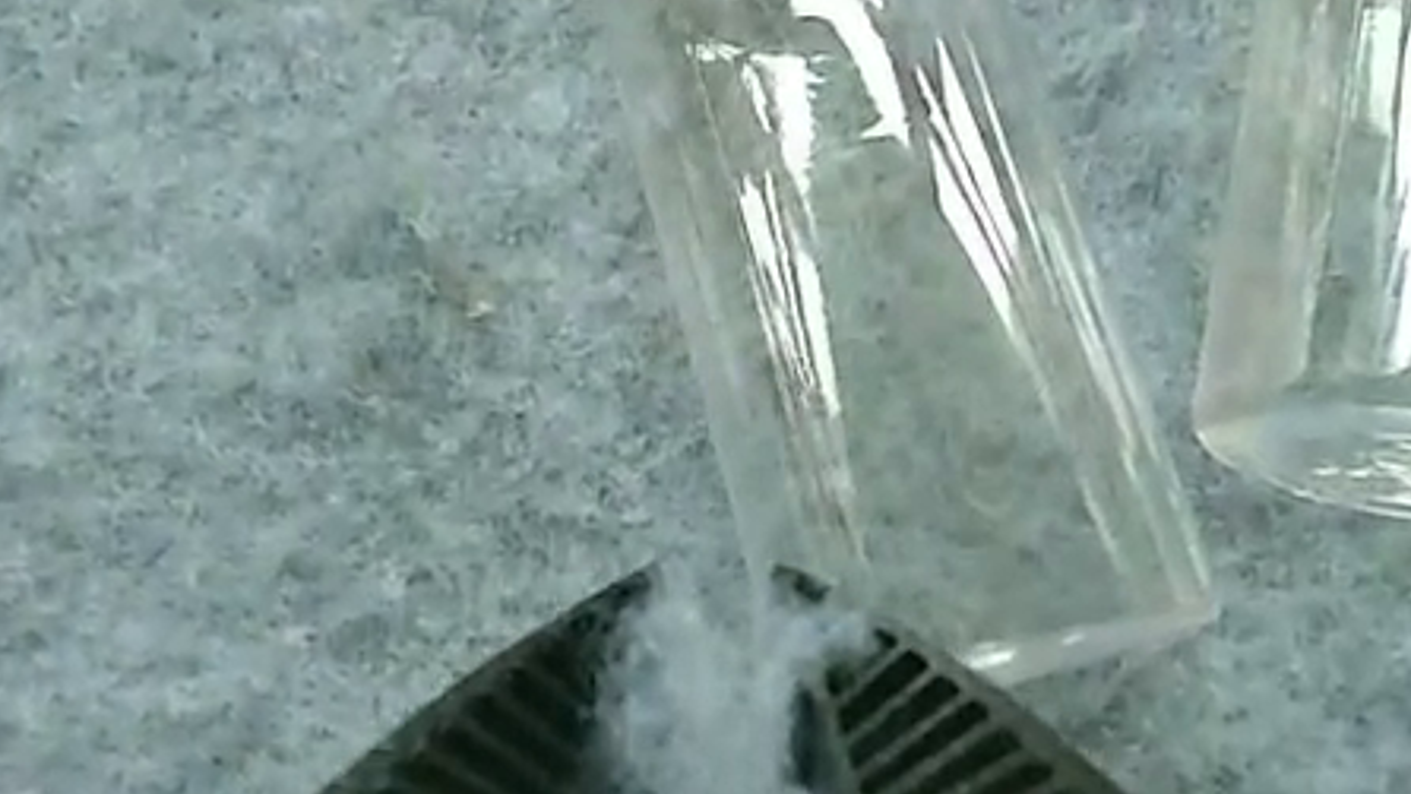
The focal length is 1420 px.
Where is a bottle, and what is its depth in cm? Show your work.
Location: (931, 425)
Edges: (663, 249), (1042, 116)
Size in the image = √((1042 − 663)² + (249 − 116)²) = 402 px
Physical size ≈ 4.8 cm
Depth = focal length × physical size ÷ size in the image = 1420 × 4.8 ÷ 402 = 17.0 cm
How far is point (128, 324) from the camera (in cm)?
16.5
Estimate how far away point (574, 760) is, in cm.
10.9
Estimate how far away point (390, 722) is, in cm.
15.5
